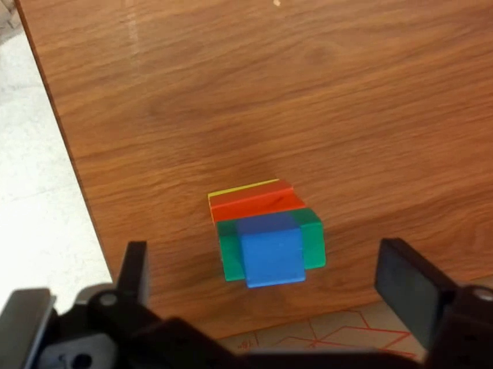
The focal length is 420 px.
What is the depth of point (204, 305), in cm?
38.8
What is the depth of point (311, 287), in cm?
38.3
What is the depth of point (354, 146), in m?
0.348
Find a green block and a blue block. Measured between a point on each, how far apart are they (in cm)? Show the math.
Green block: at (304, 215), depth ~ 26.0 cm
Blue block: at (269, 233), depth ~ 23.8 cm
Difference in the image plane ~ 2.7 cm
Depth difference = 26.0 - 23.8 = 2.2 cm
Total distance = sqrt(difference in the image plane**2 + depth difference**2) = sqrt(2.7**2 + 2.2**2) = 3.5 cm
